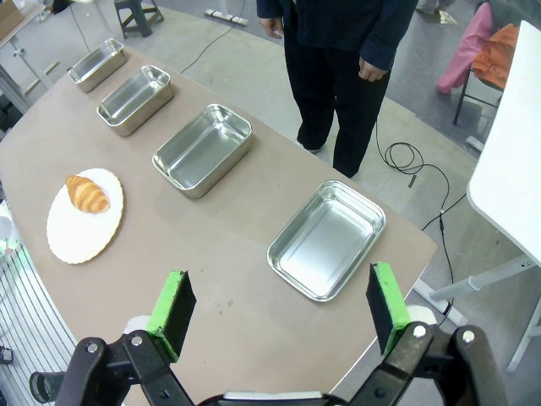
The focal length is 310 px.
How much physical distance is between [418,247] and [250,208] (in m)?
0.314

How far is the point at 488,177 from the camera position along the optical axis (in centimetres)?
54.1

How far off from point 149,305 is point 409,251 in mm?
474

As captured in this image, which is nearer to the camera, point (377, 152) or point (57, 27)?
point (377, 152)

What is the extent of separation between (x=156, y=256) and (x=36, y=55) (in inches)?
147.18

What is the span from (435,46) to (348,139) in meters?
1.625

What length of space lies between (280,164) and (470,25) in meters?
1.701

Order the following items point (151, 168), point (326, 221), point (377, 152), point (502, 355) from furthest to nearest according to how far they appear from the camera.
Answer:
1. point (377, 152)
2. point (502, 355)
3. point (151, 168)
4. point (326, 221)

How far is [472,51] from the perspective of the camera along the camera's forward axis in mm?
1360

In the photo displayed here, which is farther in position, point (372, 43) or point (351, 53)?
point (351, 53)

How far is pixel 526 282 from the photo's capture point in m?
1.204

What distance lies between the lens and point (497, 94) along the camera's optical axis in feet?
5.690

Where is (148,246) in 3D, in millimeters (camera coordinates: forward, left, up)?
(547, 233, -71)

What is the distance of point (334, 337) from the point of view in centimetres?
45.3

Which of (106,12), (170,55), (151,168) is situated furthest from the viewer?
(106,12)

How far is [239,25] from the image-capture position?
220.4 centimetres

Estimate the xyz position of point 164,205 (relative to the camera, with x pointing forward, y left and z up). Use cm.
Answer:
(58.0, 21.0, 0.8)

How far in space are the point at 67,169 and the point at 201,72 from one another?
1.607 metres

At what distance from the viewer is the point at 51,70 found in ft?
7.459

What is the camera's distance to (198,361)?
0.456m

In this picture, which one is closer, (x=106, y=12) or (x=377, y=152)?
(x=377, y=152)

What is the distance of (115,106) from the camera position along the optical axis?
2.244 feet

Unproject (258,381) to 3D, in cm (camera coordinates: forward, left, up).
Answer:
(43.6, 2.0, -27.4)
